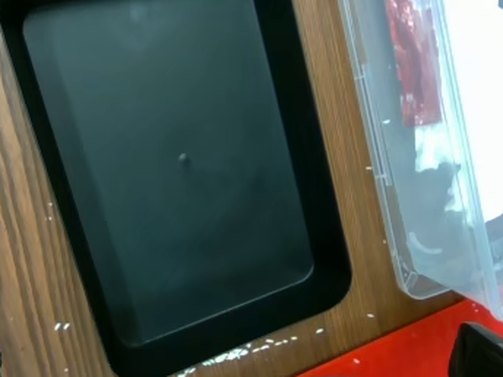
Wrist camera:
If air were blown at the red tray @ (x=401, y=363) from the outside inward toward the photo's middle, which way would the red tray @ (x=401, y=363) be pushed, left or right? left
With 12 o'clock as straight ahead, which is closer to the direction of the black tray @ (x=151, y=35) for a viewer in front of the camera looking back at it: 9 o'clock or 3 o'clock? 3 o'clock
